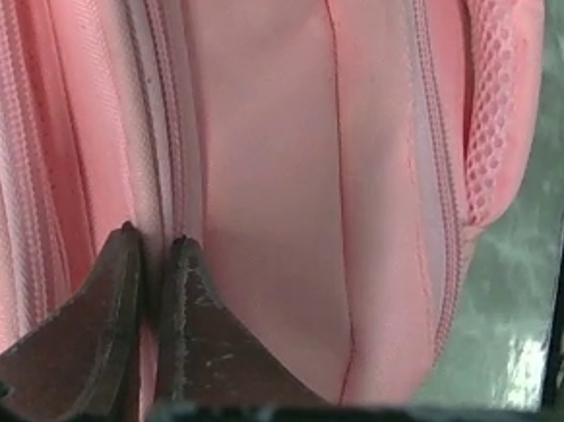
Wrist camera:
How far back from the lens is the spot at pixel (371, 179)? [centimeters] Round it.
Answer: 17 centimeters
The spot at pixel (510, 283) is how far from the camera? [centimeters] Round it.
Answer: 27 centimeters
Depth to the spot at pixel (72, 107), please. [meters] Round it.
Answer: 0.15 meters
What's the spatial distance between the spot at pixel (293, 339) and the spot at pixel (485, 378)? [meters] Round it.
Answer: 0.13 meters
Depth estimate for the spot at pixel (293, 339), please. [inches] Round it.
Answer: 6 inches
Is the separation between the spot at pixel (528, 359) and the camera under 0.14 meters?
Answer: No
